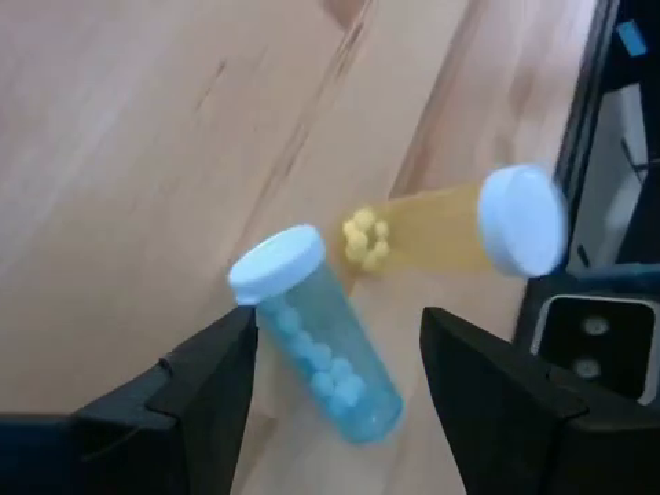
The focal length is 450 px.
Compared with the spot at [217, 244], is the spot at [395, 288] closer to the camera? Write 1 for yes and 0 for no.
0
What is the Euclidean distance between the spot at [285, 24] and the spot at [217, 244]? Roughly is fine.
roughly 74 mm
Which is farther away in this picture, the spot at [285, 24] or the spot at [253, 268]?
It's the spot at [285, 24].
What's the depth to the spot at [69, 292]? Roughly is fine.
I'd estimate 101 mm.
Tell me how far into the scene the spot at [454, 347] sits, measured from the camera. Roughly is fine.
It's roughly 90 mm from the lens.
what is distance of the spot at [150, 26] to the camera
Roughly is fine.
I'd say 116 mm.
